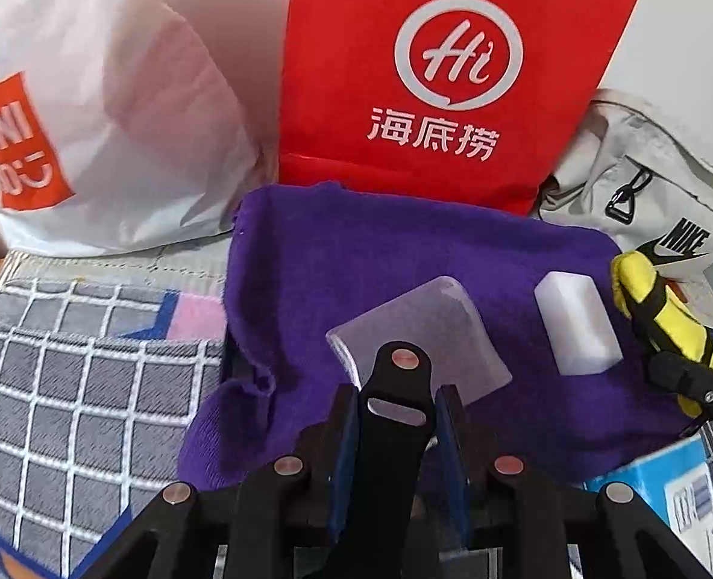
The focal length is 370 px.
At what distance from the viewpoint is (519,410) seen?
21.8cm

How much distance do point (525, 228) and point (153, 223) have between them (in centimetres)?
29.4

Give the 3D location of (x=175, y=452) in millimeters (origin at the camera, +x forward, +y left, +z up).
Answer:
(176, 104, -90)

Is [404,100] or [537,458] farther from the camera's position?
[404,100]

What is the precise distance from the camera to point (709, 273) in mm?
473

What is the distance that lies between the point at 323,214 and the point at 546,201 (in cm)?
24.4

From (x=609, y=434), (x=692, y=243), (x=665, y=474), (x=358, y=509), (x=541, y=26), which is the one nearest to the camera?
(x=358, y=509)

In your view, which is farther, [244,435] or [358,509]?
[244,435]

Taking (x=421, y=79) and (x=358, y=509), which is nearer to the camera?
(x=358, y=509)

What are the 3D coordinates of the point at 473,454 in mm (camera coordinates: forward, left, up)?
(80, -28, -40)

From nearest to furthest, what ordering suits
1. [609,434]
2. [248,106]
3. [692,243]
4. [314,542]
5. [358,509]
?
[314,542] < [358,509] < [609,434] < [248,106] < [692,243]

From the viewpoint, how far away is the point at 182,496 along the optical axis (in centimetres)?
6.6

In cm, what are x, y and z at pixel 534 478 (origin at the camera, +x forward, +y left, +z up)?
(6.7, -3.8, -4.2)

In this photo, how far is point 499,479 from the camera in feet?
0.227

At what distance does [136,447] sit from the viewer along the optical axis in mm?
173

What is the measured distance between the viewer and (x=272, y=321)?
229mm

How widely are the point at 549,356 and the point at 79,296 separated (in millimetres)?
357

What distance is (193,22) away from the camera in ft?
0.804

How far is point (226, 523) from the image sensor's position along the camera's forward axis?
6.5cm

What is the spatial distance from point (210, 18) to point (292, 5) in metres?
0.134

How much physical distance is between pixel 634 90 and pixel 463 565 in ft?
1.660

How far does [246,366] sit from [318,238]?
0.119m

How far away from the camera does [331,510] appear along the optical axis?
0.225 feet
